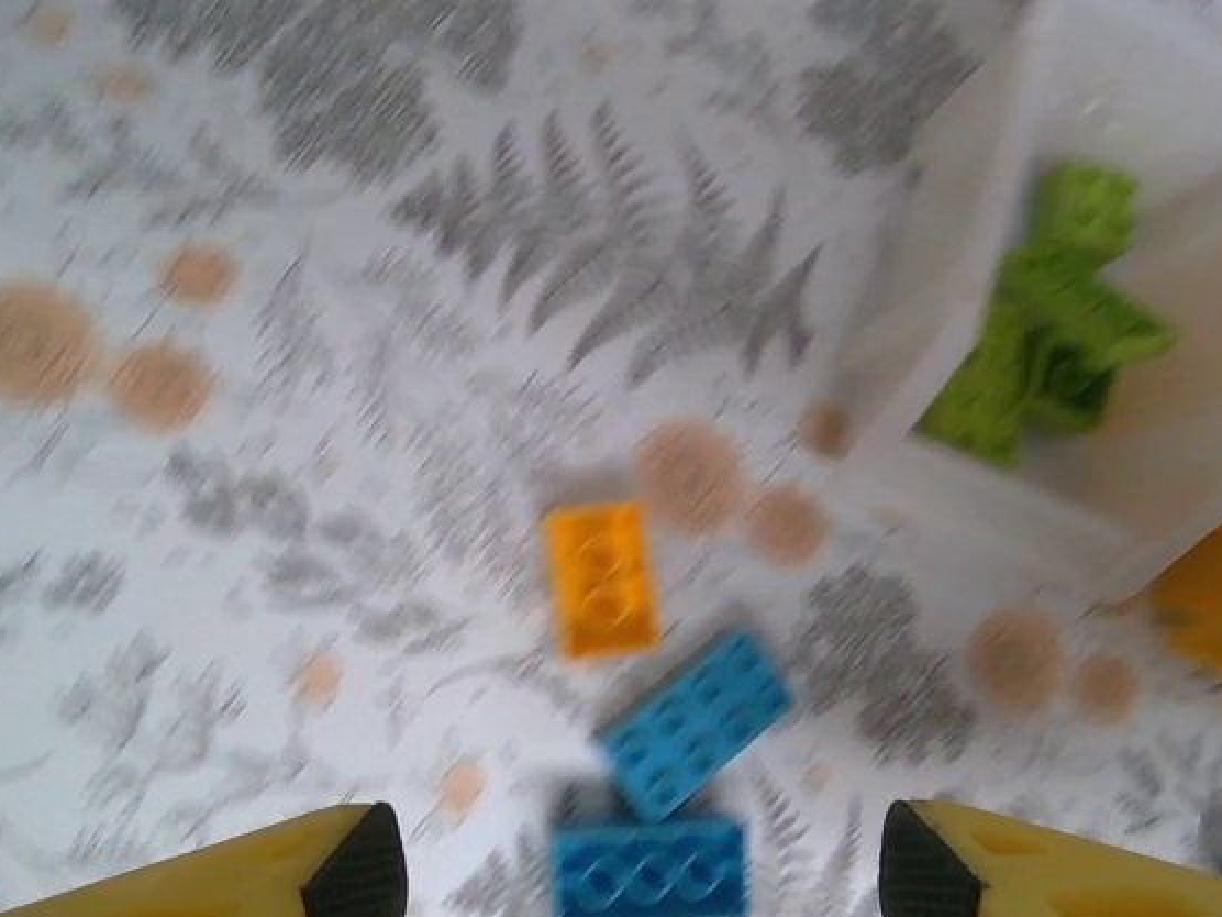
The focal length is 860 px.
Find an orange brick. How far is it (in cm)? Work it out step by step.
Location: (603, 579)
Edge pixels: (590, 506), (611, 654)
Span in the image = √((611 − 590)² + (654 − 506)²) = 149 px
Physical span ≈ 4.8 cm
Depth = focal length × physical span ÷ span in the image = 860 × 4.8 ÷ 149 = 27.7 cm
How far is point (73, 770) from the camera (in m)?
0.256
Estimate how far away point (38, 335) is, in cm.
26.5
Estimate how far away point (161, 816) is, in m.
0.260
